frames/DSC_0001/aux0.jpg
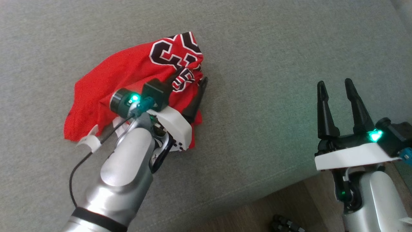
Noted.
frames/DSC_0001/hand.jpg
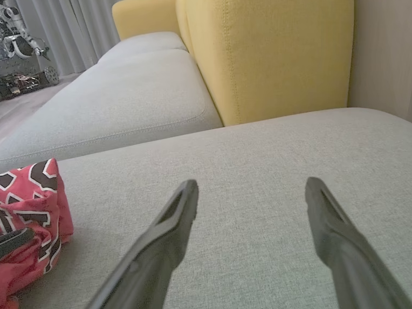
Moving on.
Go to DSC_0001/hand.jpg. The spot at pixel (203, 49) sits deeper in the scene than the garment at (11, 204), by 60.9 centimetres.
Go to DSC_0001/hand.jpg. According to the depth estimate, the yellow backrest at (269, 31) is 52.6 centimetres from the camera.
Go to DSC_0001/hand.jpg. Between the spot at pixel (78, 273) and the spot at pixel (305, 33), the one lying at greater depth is the spot at pixel (305, 33).
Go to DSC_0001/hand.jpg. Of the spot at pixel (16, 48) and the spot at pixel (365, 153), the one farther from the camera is the spot at pixel (16, 48).
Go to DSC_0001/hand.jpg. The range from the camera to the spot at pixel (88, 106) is 78.3 centimetres.
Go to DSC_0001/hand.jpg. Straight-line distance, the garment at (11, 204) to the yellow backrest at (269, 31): 49.6 centimetres.
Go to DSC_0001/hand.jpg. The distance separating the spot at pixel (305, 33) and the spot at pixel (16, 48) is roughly 342.1 centimetres.
